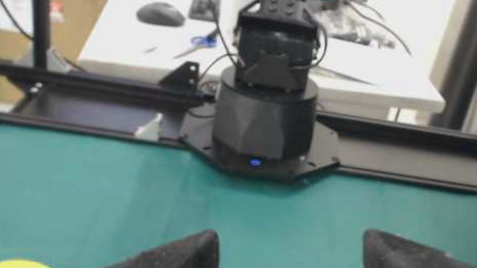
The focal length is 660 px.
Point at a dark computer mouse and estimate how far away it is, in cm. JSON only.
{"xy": [161, 12], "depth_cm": 152.6}
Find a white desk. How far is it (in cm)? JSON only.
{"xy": [173, 41], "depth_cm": 144.6}
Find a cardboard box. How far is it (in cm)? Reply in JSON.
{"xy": [69, 11], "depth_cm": 199.8}
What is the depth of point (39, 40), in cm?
96.3
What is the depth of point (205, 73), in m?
1.02
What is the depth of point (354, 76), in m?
1.60
